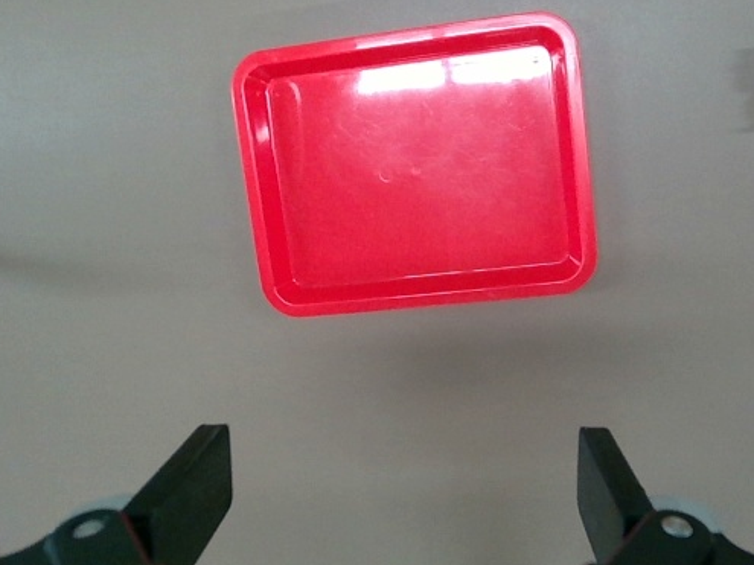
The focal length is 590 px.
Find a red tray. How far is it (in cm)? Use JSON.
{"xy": [416, 166], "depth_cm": 59.1}
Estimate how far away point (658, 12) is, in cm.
55.3
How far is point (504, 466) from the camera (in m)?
0.624
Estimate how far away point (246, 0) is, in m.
0.589
